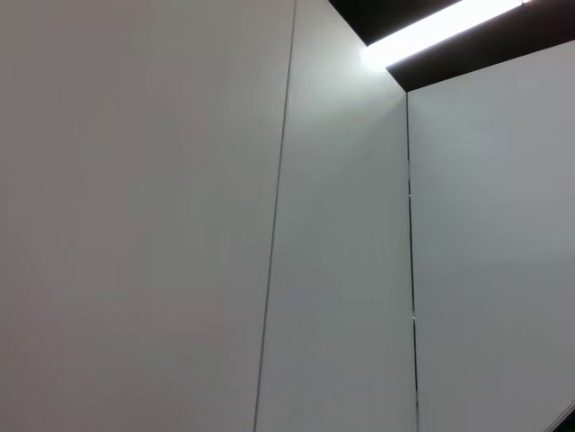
the spot at (437, 21) camera range: 235.1 centimeters
Euclidean distance the spot at (437, 21) to the spot at (310, 408): 208.8 centimeters
the spot at (310, 408) depth estimate: 67.5 centimeters
depth at the spot at (441, 418): 90.1 centimeters
farther from lens, the spot at (435, 139) or the spot at (426, 57): the spot at (426, 57)
lens-to-spot at (305, 29) distance: 84.3 centimeters
